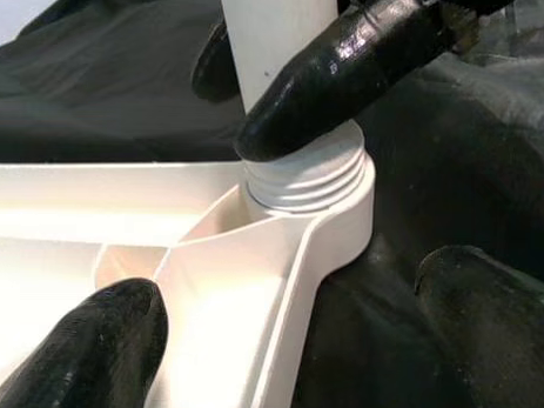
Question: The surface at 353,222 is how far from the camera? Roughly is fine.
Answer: That's 20 cm.

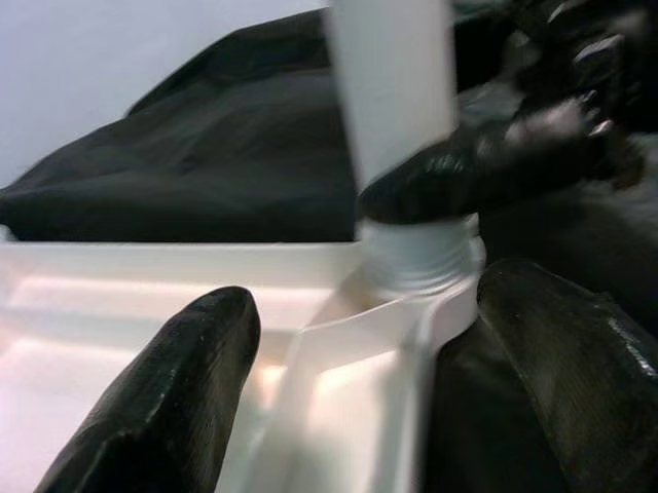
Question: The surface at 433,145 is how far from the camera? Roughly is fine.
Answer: That's 13 cm.

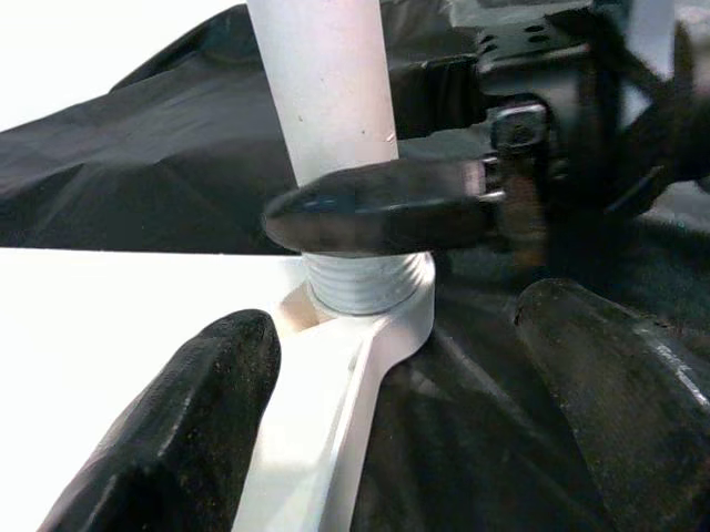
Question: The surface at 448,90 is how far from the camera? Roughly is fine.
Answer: That's 17 cm.

